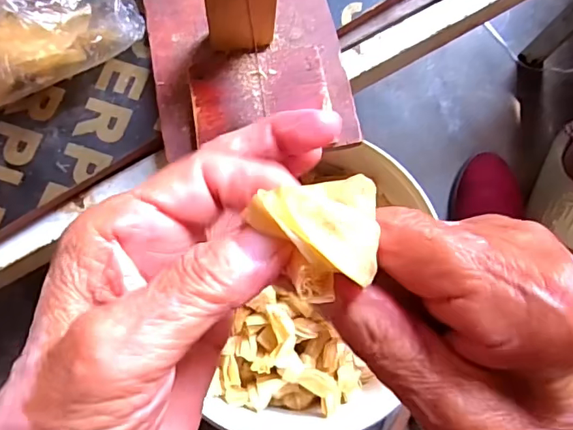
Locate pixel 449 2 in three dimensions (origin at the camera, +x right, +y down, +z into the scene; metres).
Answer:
(0.119, -0.156, 0.349)

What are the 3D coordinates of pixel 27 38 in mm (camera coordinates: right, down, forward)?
(-146, -100, 265)

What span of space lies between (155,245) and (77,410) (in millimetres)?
48

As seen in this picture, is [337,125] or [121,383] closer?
[121,383]

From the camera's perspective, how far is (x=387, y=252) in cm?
13.9

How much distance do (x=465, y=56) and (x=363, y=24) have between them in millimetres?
498

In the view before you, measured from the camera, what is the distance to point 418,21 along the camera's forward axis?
0.344 metres

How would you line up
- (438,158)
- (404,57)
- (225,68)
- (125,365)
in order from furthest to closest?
(438,158), (404,57), (225,68), (125,365)

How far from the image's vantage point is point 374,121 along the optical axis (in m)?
0.718

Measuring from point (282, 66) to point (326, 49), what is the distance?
0.118 ft

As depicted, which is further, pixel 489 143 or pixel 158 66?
pixel 489 143

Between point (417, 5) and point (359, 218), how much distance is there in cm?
27.6

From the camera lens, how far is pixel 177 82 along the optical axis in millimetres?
294

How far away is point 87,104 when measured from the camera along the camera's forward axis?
0.996 ft

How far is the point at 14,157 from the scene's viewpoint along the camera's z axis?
0.964 ft

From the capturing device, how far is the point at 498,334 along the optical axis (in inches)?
4.90

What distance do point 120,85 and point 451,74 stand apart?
59.4 cm

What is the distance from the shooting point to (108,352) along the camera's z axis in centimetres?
11.7

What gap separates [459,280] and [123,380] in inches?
3.34

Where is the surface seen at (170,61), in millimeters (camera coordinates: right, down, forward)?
(-72, -97, 297)

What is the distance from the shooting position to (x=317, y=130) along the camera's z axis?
16.5 cm

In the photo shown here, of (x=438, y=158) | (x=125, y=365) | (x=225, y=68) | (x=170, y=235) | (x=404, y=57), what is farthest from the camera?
(x=438, y=158)

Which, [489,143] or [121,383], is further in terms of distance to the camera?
[489,143]
